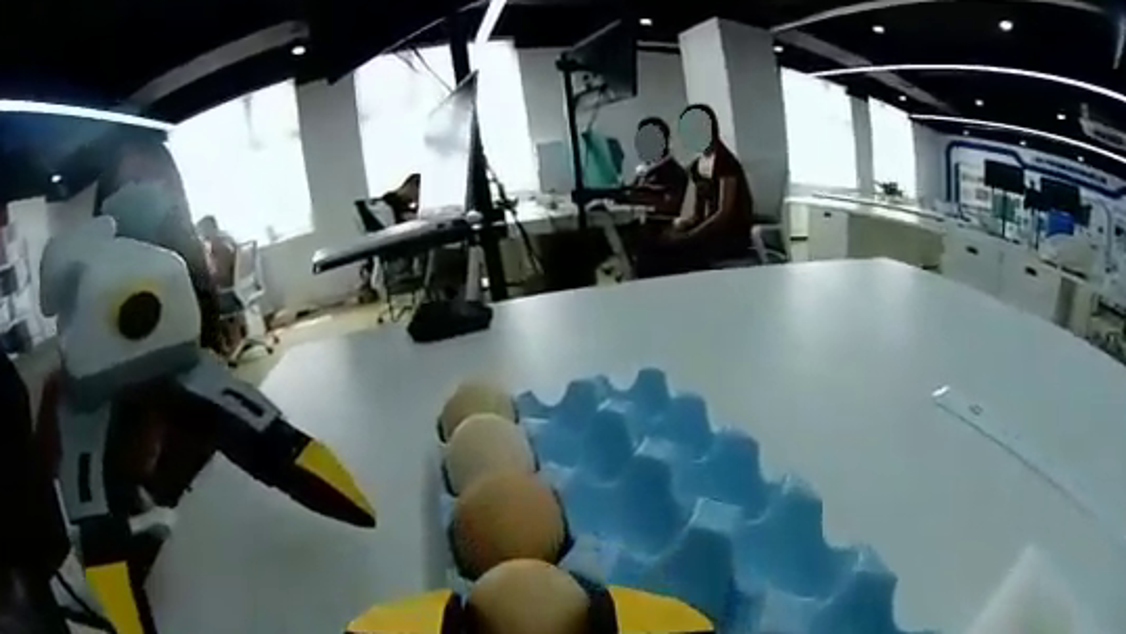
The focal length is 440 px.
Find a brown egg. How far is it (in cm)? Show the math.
Location: (476, 396)
Edge pixels: (439, 415), (508, 395)
Apparent size = √((508 - 439)² + (415 - 395)²) = 72 px
Actual size ≈ 4.0 cm
Distance = focal length · actual size / apparent size = 440 · 4.0 / 72 = 24.4 cm
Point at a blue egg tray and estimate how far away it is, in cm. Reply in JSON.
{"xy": [672, 507], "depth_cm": 16.5}
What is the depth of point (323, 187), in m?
3.79
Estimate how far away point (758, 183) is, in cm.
179.7
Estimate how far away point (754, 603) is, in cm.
11.5
